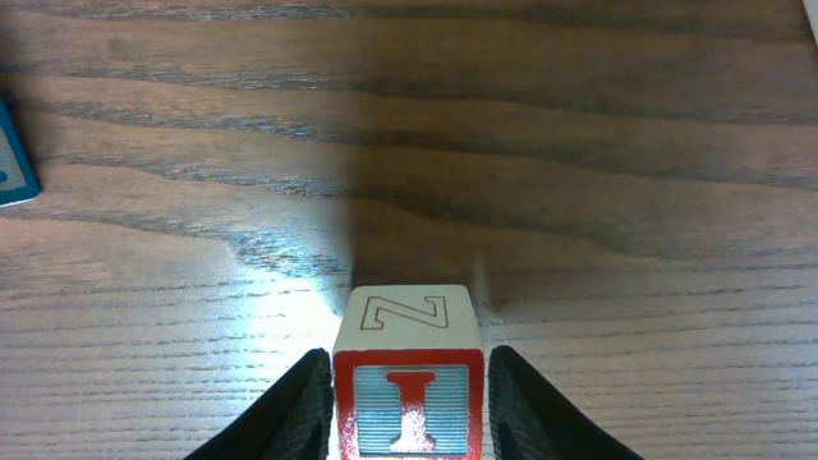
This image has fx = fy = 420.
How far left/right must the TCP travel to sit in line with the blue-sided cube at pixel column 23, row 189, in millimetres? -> 92 mm left
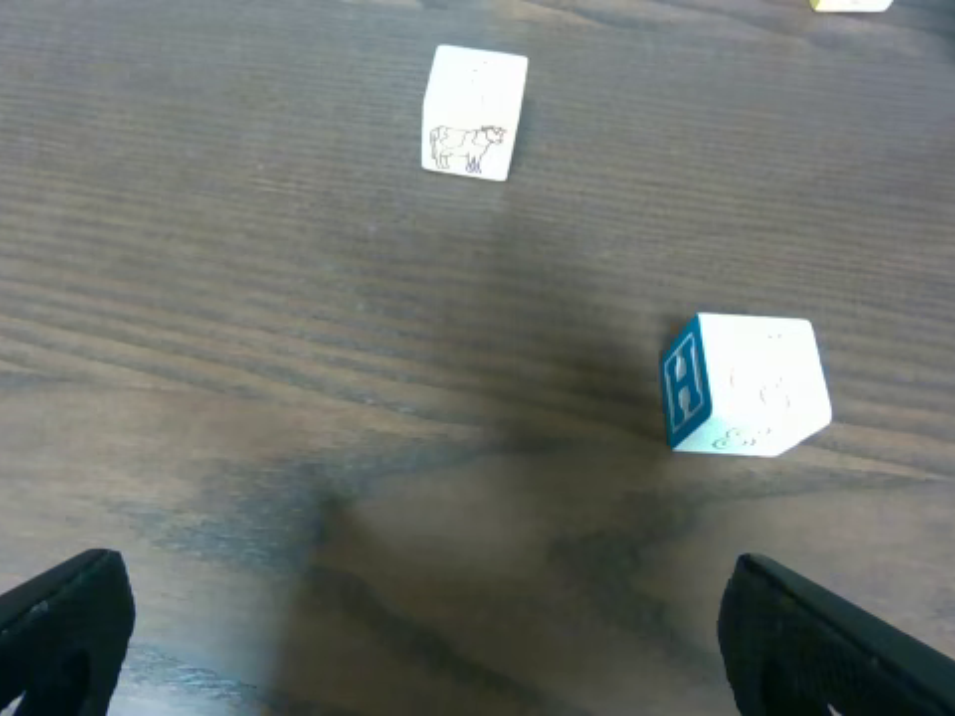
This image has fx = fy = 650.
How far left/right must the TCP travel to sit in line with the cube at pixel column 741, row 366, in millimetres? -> 83 mm right
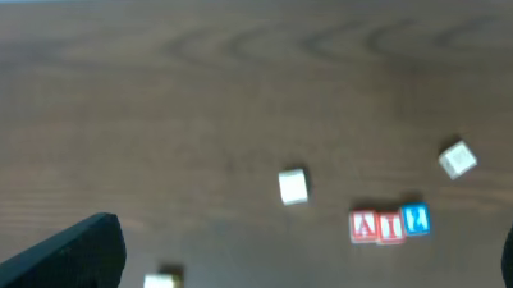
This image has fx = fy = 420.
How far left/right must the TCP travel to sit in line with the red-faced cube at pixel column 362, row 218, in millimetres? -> 62 mm right
